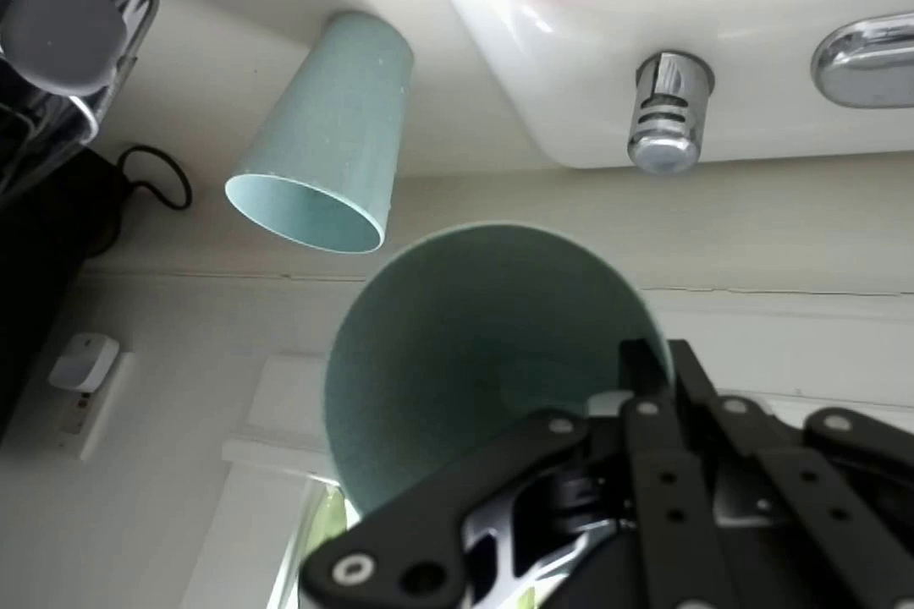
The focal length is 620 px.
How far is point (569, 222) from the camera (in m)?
0.460
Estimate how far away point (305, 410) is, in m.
0.537
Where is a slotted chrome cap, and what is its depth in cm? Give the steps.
Position in the image: (668, 113)
Edge pixels: (663, 172), (678, 51)
Size in the image = sqrt((678 - 663)^2 + (172 - 51)^2) = 122 px
Physical size: about 6.7 cm
Depth = focal length * physical size / size in the image = 620 * 6.7 / 122 = 34.0 cm
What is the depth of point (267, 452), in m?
0.538
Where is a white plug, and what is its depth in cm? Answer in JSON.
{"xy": [85, 362], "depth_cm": 64.5}
